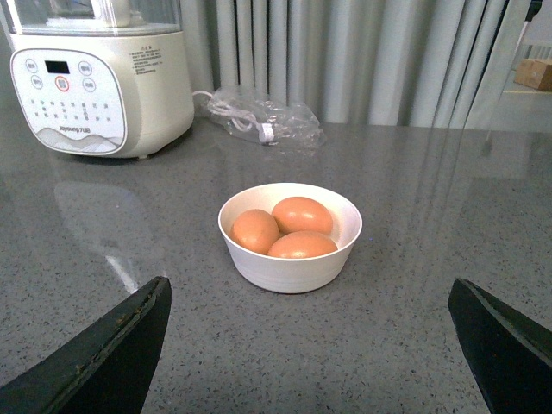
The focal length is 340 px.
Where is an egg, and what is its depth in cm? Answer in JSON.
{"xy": [297, 245], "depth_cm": 25.6}
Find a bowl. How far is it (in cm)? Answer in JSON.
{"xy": [279, 275], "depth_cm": 25.1}
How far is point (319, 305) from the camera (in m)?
0.261
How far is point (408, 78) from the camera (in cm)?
65.1
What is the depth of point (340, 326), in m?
0.244
